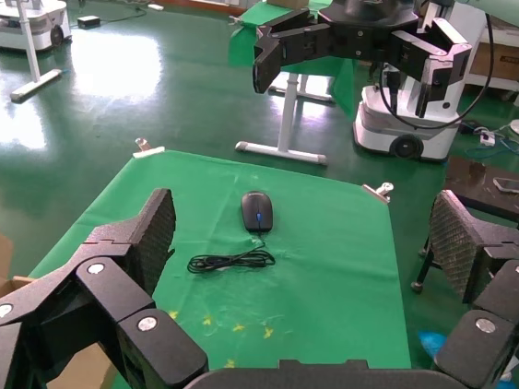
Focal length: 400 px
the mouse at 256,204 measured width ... 55 millimeters
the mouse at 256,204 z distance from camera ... 760 millimeters
